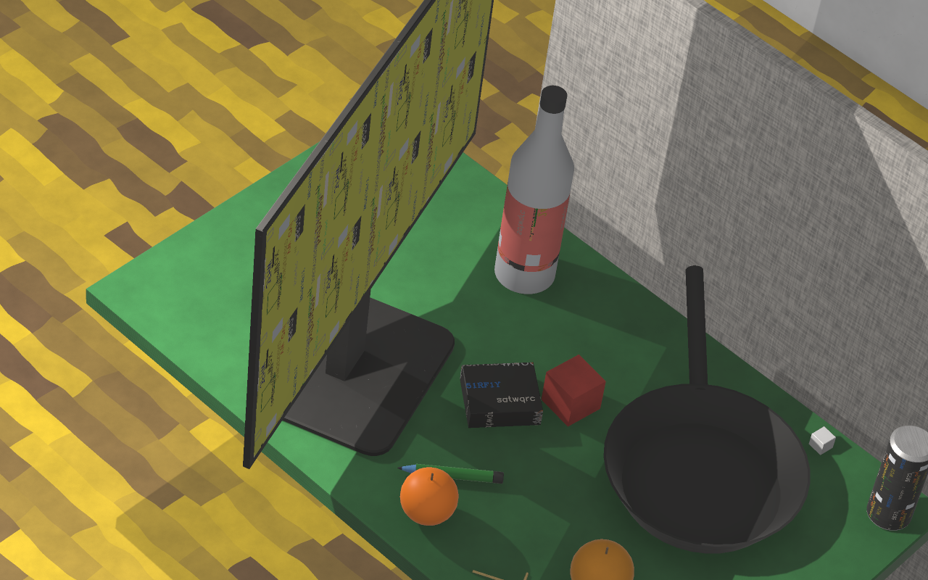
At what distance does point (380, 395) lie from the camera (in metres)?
3.046

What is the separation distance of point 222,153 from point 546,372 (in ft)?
5.431

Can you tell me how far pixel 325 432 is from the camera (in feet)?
9.842

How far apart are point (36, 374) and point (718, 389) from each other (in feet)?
4.939

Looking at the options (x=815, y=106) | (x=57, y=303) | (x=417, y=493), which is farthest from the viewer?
(x=57, y=303)

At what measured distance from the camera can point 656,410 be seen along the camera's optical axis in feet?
10.013

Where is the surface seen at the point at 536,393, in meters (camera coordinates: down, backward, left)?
(0.122, -3.049, -0.085)

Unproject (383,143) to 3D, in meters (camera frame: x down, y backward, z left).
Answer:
(-0.157, -2.795, 0.086)

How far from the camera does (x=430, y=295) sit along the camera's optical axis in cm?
317.6

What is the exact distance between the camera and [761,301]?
11.917 feet

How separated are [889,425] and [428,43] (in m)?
1.083

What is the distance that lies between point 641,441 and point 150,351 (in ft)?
1.950

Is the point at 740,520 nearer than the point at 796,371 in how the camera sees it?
Yes

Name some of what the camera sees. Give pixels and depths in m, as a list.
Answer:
- marker (462, 473): 2.975 m
- block (822, 440): 3.051 m

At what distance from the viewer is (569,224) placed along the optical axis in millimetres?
3861

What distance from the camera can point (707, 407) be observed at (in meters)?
3.066

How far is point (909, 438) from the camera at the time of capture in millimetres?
2915
